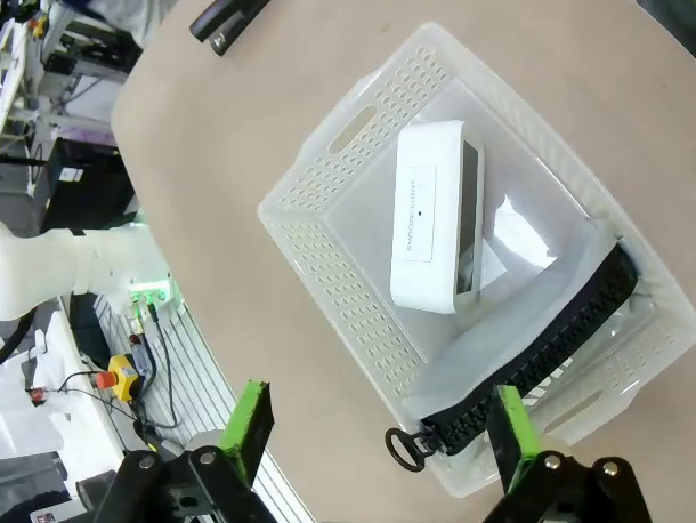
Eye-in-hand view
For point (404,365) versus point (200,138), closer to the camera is point (404,365).
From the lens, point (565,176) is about 25 centimetres away.
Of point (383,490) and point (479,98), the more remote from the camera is point (383,490).
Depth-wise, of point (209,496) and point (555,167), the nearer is point (209,496).
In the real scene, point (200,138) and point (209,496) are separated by 39 centimetres, point to point.
